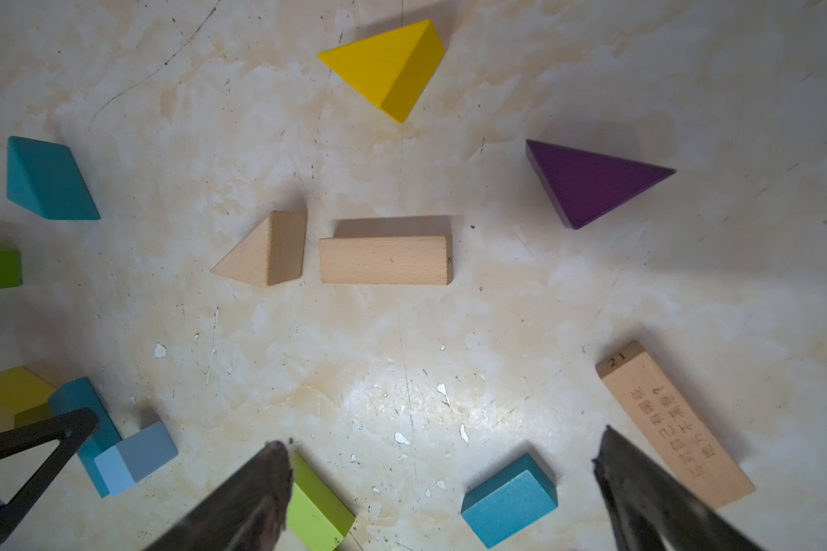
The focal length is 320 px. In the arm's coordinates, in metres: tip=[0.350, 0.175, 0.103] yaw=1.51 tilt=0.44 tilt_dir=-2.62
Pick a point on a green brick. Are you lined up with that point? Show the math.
Green brick: at (321, 518)
Going straight down, the gripper lands at: (487, 357)
Gap right in the image ≈ -0.104 m
Gap up in the image ≈ -0.106 m
Image right, in the arm's axes = (cos(yaw), sin(yaw)) = (cos(1.51), sin(1.51)) = (0.061, 0.998)
Image up, in the arm's axes = (-sin(yaw), cos(yaw)) = (-0.998, 0.061)
Move = gap right × image right + gap up × image up = -0.104 × (0.061, 0.998) + (-0.106) × (-0.998, 0.061) = (0.099, -0.110) m
Target = tip + move = (0.350, 0.175) + (0.099, -0.110) = (0.449, 0.065) m
Distance to move = √(0.099² + (-0.110)²) = 0.148 m
Lined up (within 0.02 m)? 0.148 ≥ 0.02, so no
